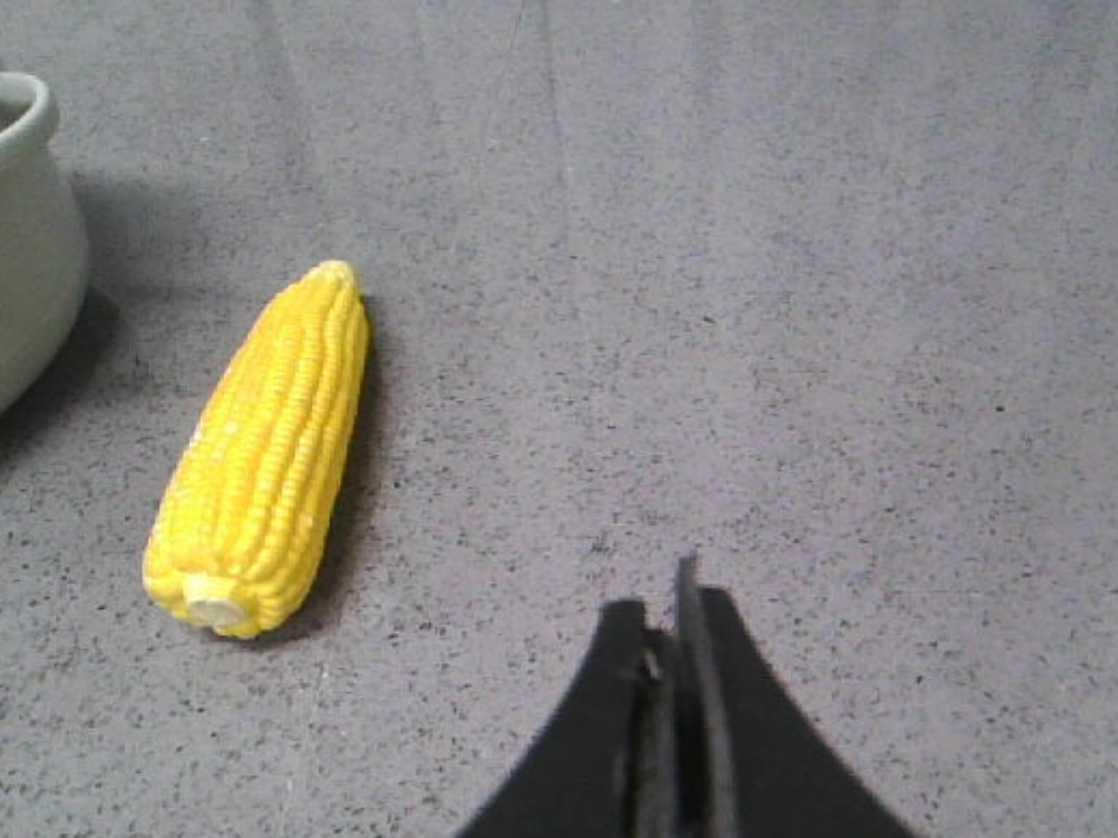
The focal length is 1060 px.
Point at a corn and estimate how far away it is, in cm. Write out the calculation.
Position in the image: (238, 535)
Edges: (198, 420), (343, 468)
Apparent size = √((343 − 198)² + (468 − 420)²) = 153 px
Real size ≈ 5.0 cm
Distance from the camera = focal length × real size ÷ apparent size = 1060 × 5.0 ÷ 153 = 34.6 cm
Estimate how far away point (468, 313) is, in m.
0.470
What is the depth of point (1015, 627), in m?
0.341
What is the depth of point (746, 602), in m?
0.350
